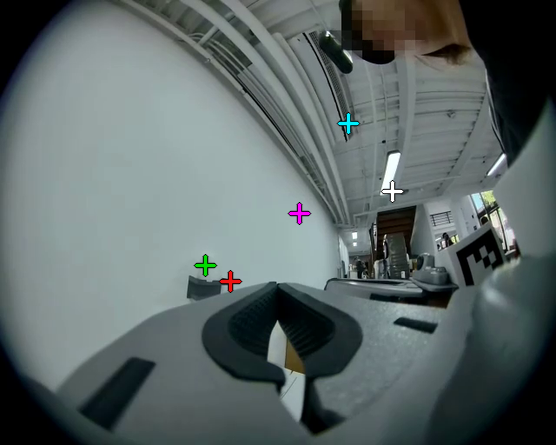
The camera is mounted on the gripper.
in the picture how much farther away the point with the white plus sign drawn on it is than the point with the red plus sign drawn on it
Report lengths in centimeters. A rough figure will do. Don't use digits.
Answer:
one hundred ninety centimetres
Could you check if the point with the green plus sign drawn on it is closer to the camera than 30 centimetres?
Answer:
no
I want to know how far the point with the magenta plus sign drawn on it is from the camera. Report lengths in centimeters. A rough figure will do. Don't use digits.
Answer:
one hundred sixty centimetres
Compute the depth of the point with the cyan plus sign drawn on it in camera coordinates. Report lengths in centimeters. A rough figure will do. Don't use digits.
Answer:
one hundred twenty-one centimetres
